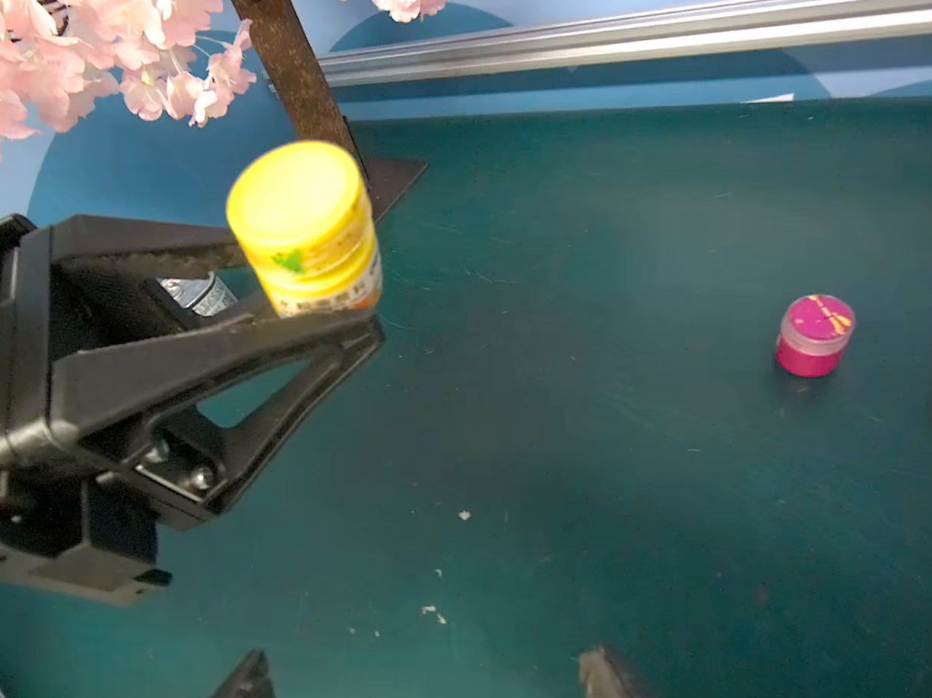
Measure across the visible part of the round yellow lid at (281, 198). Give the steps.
Physical span ≈ 3.4 cm
Endpoints: (227, 212), (360, 179)
Span in the image = √((360 - 227)² + (212 - 179)²) = 137 px
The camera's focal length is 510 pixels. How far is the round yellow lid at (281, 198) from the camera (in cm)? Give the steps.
Depth = focal length × physical span / span in the image = 510 × 3.4 / 137 = 12.7 cm
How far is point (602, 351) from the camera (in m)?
0.393
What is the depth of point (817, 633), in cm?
25.3
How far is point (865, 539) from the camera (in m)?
0.268
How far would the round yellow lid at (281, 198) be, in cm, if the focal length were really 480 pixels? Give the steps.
Depth = focal length × physical span / span in the image = 480 × 3.4 / 137 = 11.9 cm
